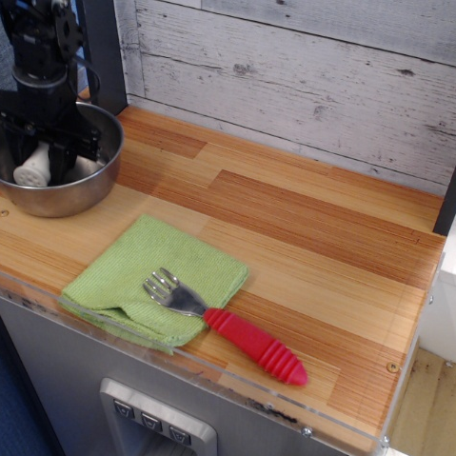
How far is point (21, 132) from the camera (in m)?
0.48
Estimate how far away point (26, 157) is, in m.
0.52
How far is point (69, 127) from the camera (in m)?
0.47
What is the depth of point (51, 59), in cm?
41.8
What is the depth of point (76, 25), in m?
0.42
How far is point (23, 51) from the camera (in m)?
0.42
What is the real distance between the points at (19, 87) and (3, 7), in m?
0.07
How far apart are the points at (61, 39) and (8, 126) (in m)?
0.11
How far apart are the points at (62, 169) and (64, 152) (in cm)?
2.3
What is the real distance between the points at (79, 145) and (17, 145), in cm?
5.4
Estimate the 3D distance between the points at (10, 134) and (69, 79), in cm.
7.0
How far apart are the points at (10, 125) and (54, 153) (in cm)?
4.2
